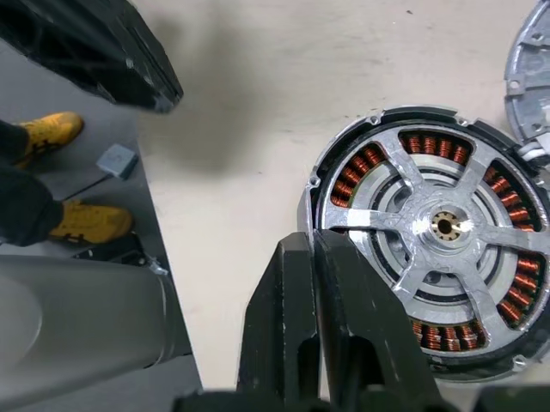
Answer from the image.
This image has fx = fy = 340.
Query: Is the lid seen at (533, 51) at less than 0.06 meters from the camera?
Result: No.
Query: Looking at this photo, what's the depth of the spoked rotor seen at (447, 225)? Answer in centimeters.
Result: 11.4 centimeters.
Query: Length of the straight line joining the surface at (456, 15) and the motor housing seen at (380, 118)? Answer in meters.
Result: 0.111 meters.
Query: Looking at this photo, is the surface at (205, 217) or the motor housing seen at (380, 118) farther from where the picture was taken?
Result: The surface at (205, 217).
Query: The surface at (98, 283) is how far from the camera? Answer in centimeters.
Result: 22.8 centimeters.
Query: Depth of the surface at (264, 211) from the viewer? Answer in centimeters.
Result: 14.8 centimeters.
